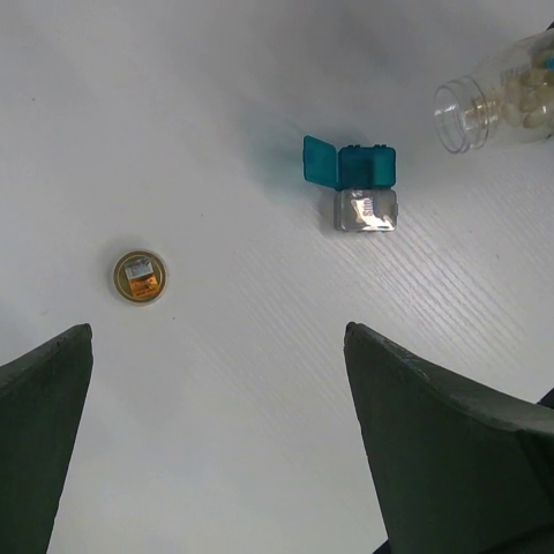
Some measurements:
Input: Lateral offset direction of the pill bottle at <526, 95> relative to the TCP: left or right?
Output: In the photo, the pill bottle at <526, 95> is found to the right of the gripper.
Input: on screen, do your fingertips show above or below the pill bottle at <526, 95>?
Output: In the image, the fingertips are below the pill bottle at <526, 95>.
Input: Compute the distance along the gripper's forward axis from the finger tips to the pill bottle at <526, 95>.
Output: Ignoring sideways offset, the pill bottle at <526, 95> is ahead of the fingertips along the gripper's pointing direction by 0.119 m.
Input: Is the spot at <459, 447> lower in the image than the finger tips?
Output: Yes.
